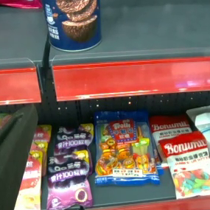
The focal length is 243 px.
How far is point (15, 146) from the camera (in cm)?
9.7
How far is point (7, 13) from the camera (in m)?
0.367
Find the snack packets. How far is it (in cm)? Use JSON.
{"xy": [121, 147], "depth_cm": 65.7}
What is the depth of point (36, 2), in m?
0.378
